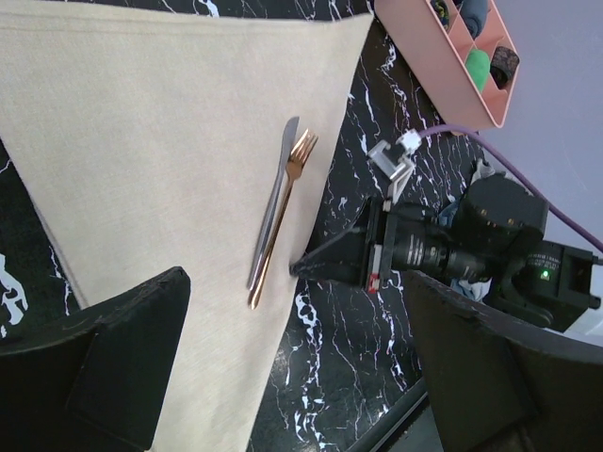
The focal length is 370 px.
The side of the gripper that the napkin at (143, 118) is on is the left.
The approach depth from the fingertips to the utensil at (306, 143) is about 11.4 inches.
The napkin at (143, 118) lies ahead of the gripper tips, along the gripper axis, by 8.1 inches.
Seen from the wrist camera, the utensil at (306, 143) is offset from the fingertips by 0.2 inches to the right.
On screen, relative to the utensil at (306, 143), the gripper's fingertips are lower.
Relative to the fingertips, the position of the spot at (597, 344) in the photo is lower.
